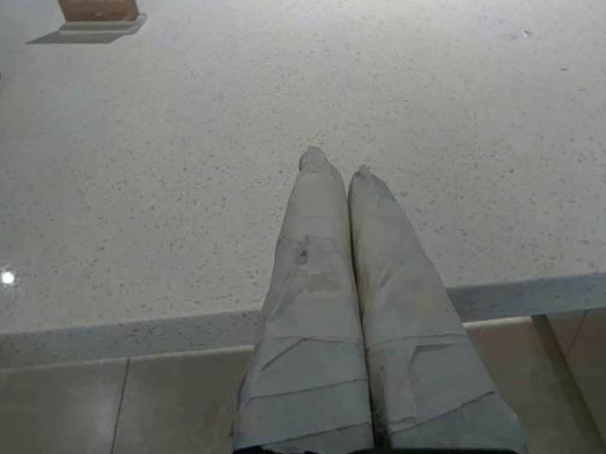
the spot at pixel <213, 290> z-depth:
0.354 metres
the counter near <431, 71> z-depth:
0.503 metres
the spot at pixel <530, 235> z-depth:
0.361 metres
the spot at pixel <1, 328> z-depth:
0.349 metres
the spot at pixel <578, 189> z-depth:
0.388 metres
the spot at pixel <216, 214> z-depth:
0.402 metres
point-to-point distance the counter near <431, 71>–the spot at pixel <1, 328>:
0.413 metres
